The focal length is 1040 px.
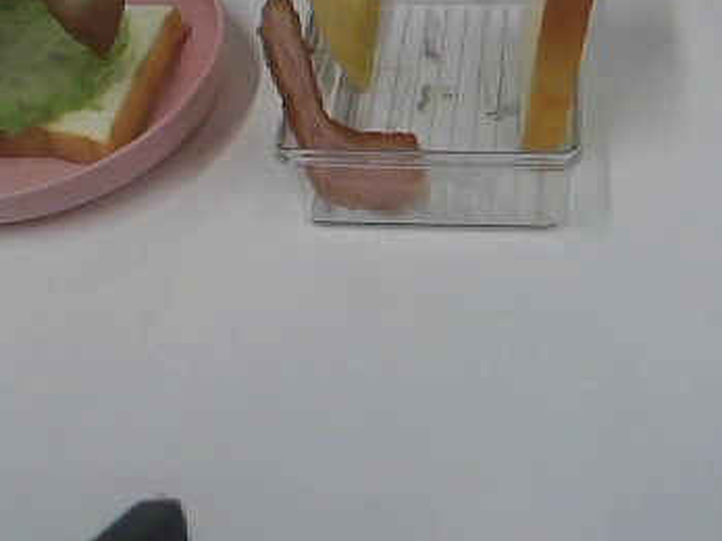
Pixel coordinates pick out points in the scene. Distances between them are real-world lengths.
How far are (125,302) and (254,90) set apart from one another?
0.147m

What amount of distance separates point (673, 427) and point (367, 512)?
0.399 feet

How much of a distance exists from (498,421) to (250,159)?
196mm

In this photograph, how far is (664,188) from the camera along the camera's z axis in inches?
18.74

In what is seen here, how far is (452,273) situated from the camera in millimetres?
457

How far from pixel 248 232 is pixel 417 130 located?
101mm

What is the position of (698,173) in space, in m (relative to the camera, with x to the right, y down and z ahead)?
(0.158, -0.046, 0.480)

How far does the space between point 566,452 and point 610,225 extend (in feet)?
0.399

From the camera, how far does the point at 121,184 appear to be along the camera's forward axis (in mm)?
504

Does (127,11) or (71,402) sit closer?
(71,402)

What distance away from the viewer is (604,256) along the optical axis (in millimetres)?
453

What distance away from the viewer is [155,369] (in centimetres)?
44.2

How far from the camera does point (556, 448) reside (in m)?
0.393

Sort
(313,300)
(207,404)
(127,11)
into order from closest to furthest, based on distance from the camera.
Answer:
(207,404) → (313,300) → (127,11)

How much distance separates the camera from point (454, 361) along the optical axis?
0.426 metres

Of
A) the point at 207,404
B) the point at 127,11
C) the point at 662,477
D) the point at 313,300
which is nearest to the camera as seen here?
the point at 662,477

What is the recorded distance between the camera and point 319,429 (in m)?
0.412

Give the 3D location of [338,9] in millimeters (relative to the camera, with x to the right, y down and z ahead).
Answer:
(-11, -131, 526)

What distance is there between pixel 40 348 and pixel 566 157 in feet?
0.779

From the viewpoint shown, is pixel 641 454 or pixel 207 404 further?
pixel 207 404

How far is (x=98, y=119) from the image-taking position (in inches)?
20.23

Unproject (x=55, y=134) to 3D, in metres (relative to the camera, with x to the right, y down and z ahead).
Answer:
(-0.145, -0.065, 0.514)

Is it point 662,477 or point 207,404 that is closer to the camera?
point 662,477
